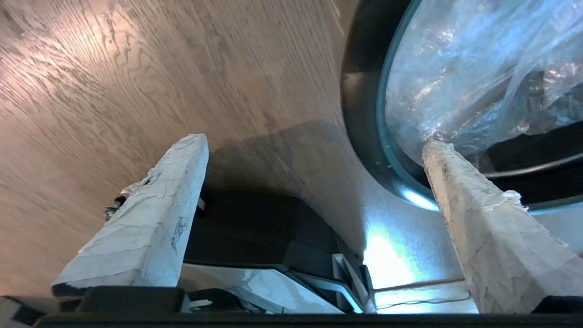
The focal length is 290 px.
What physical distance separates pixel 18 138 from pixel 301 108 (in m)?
0.606

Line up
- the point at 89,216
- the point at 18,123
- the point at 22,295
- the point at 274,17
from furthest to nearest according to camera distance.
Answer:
the point at 22,295 → the point at 89,216 → the point at 18,123 → the point at 274,17

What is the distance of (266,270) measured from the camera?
1.531 feet

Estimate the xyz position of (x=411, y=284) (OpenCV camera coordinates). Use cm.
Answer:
(40.2, 40.2, 98.5)

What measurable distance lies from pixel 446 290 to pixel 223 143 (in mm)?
921

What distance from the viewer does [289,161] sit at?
623mm

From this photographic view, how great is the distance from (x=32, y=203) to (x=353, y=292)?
2.812 feet

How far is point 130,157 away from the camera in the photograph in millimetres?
640

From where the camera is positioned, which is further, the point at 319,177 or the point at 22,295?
the point at 22,295

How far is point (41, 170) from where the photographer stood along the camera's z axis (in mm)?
683

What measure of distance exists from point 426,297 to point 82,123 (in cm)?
115.2

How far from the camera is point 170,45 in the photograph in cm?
46.7

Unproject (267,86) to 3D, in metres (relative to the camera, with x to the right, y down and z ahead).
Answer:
(-0.043, -0.137, 0.508)

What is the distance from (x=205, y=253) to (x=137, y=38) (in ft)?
1.162

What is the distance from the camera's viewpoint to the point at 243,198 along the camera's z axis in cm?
62.1

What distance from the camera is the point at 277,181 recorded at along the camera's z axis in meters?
0.668

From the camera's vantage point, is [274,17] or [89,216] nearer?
[274,17]

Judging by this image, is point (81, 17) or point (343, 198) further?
point (343, 198)

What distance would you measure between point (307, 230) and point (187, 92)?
0.351 m

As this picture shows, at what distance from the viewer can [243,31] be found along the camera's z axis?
0.449 metres

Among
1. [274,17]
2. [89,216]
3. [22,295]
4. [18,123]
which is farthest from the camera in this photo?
[22,295]

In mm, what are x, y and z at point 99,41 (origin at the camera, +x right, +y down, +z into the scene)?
(-311, -199, 469)

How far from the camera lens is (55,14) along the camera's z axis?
44.4cm
